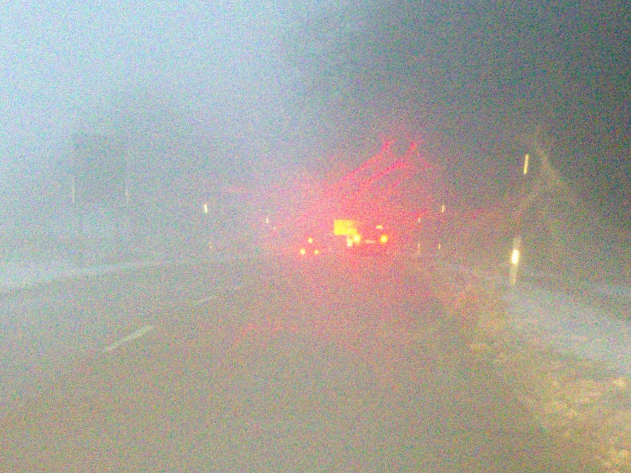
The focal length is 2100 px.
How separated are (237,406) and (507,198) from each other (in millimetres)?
19736

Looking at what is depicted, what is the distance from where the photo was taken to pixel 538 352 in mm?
17500

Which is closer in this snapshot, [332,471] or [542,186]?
[332,471]

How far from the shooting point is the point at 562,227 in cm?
3338

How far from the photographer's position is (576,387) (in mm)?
14595

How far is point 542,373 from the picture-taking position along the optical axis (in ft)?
54.3

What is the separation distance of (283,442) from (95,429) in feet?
4.79

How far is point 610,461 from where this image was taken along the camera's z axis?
1145cm

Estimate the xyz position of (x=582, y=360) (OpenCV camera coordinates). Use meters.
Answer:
(2.13, 0.98, 16.80)

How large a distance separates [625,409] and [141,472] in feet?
13.3

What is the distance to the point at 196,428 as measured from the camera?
12942 mm

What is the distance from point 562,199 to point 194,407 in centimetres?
1970

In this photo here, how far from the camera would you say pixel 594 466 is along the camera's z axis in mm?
11561

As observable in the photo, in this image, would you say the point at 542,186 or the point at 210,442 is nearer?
the point at 210,442

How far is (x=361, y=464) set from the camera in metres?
11.3

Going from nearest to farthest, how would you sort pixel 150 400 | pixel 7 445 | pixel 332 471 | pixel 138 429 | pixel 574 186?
pixel 332 471
pixel 7 445
pixel 138 429
pixel 150 400
pixel 574 186

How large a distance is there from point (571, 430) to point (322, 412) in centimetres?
171

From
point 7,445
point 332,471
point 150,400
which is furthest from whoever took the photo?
point 150,400

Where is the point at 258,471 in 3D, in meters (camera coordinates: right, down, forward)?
(-0.30, 1.22, 10.98)

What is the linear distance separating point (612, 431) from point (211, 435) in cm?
240

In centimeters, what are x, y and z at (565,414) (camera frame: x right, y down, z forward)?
(164, 116, 1383)

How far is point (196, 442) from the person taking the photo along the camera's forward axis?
12.3 meters

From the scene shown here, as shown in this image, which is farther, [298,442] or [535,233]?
[535,233]
